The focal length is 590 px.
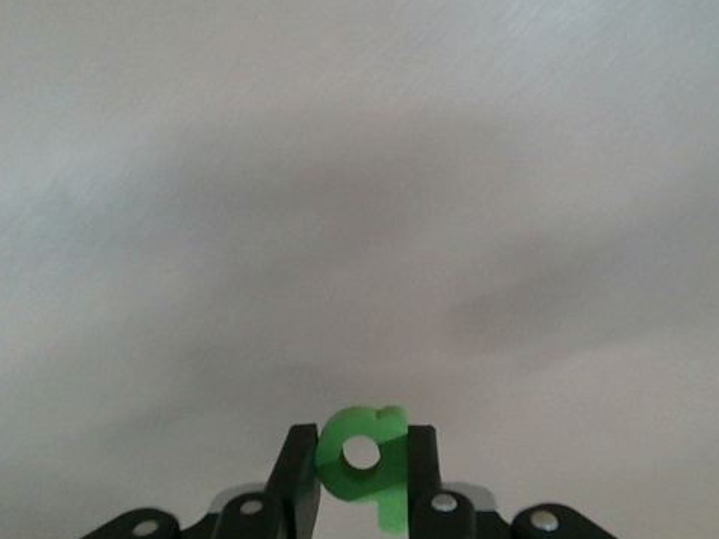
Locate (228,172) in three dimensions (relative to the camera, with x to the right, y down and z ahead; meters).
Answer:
(-0.048, -0.036, 0.216)

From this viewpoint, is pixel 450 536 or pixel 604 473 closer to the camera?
pixel 450 536

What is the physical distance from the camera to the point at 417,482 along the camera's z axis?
0.425 ft

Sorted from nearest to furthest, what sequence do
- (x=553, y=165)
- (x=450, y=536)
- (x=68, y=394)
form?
(x=450, y=536), (x=553, y=165), (x=68, y=394)

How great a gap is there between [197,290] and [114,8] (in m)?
0.10

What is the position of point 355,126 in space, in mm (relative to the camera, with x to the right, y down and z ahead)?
(-1, -51, 205)

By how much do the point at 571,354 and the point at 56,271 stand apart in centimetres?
20.3

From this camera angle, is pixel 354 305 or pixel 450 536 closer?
pixel 450 536

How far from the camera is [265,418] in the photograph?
0.24m

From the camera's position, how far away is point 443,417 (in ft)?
0.77

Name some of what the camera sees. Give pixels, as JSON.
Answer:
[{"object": "small green letter", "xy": [364, 464]}]

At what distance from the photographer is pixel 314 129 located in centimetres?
20.8

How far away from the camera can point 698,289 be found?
0.21 metres

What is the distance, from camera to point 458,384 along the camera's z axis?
0.23m

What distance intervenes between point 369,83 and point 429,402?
124 mm

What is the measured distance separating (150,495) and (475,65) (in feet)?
0.73

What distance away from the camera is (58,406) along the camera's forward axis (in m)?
0.26

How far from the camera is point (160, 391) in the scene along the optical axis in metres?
0.25
